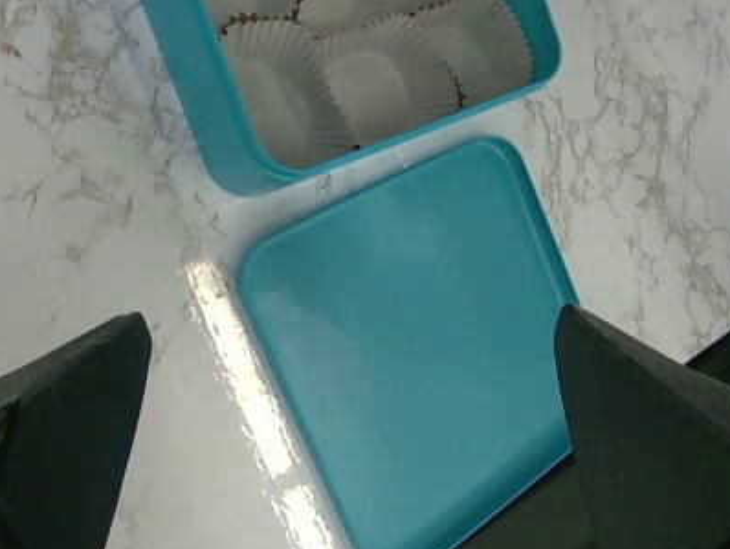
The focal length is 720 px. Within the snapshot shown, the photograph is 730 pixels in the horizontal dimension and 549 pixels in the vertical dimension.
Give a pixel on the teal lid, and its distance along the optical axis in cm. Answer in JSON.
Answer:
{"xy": [409, 344], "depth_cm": 38.4}

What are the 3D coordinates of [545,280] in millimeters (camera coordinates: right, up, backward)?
(108, -3, -432)

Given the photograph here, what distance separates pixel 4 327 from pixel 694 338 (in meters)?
0.425

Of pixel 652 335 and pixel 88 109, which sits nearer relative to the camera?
pixel 88 109

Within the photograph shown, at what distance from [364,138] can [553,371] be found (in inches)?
7.16

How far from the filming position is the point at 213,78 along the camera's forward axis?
28.5 cm

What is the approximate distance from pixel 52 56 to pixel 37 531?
256 millimetres

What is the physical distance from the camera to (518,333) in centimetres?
42.0

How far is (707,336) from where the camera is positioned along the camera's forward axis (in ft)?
1.647

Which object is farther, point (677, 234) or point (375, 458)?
point (677, 234)

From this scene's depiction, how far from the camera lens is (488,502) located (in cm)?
40.2

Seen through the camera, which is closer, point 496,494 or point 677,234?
point 496,494

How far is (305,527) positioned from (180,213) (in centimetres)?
16.0

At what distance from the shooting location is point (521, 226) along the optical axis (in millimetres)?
425

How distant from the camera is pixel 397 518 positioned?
37.5cm

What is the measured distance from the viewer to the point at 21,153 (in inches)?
11.59

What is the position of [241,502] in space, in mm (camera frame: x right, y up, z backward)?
(-57, -104, -335)

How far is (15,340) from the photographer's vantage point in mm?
291
